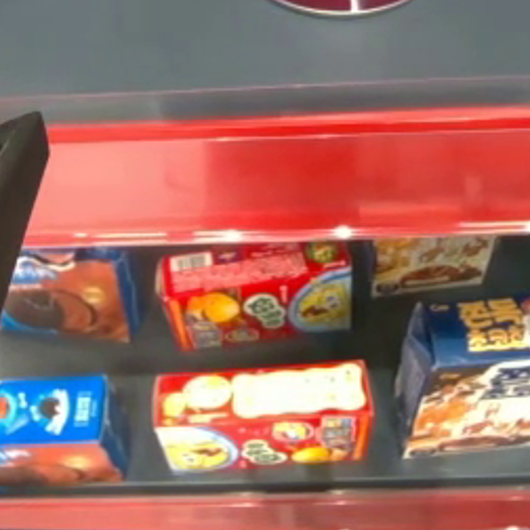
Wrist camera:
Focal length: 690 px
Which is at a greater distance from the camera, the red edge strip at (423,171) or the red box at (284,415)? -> That would be the red box.
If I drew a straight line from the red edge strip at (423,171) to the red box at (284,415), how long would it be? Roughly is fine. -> Just about 11 in.
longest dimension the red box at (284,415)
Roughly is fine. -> I'd put the red box at (284,415) at 6 in.
